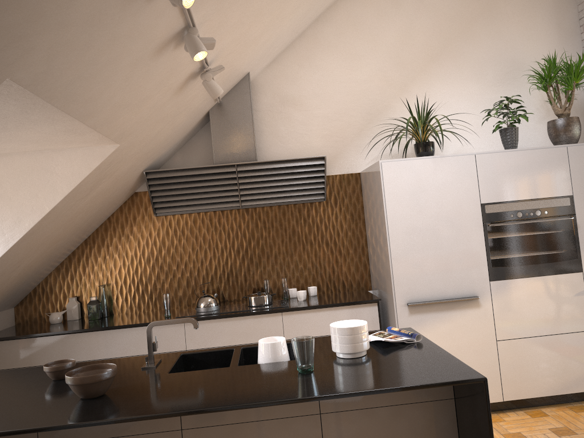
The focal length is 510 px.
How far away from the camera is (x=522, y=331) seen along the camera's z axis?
385cm

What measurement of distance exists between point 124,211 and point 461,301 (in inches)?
116

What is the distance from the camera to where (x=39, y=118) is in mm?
2462

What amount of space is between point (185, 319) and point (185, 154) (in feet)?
7.45

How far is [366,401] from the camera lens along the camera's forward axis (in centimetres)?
222

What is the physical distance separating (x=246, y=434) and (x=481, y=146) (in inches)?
140

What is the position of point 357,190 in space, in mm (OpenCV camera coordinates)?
(601, -62, 4649)

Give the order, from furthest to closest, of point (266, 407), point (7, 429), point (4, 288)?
point (4, 288), point (266, 407), point (7, 429)

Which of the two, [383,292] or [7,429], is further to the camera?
[383,292]

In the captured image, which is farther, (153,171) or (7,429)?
(153,171)

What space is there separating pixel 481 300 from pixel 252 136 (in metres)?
2.26

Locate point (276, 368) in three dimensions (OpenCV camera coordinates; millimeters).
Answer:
(-72, 780, 2309)

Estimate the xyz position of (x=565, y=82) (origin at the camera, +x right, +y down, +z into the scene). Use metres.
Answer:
(2.33, -0.98, 4.31)

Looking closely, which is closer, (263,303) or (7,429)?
(7,429)

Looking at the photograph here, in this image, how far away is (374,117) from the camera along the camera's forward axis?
470cm

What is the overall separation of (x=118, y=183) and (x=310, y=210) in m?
1.67

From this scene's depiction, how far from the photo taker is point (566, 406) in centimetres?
386

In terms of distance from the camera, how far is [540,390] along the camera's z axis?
12.6 ft

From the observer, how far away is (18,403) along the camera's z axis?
6.99 ft

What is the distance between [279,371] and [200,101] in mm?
2366

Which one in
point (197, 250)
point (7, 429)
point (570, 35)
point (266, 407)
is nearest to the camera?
point (7, 429)

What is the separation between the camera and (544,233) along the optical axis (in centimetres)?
391

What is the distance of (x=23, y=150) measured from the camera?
127 inches
